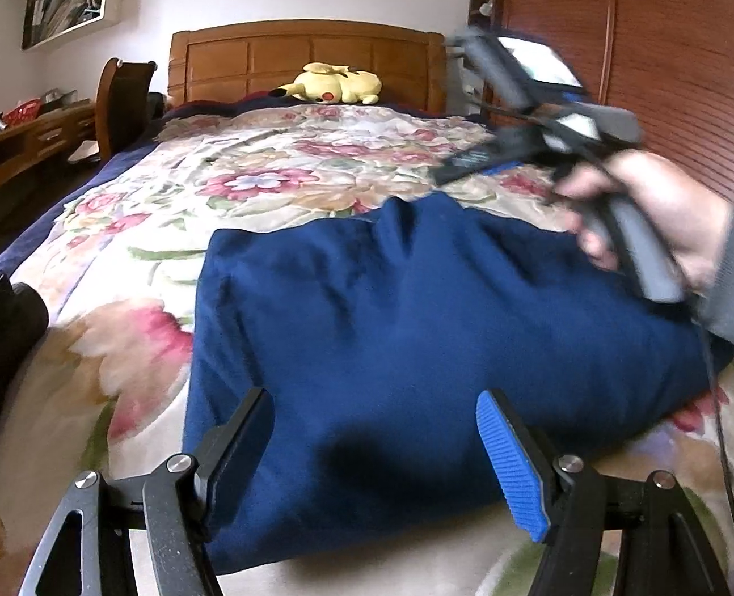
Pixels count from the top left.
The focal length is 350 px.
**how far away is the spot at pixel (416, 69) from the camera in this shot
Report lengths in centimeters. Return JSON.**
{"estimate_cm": 150.5}

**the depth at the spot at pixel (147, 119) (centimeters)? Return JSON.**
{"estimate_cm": 106.6}

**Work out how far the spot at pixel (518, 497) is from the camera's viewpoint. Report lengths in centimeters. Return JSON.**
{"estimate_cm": 7.0}

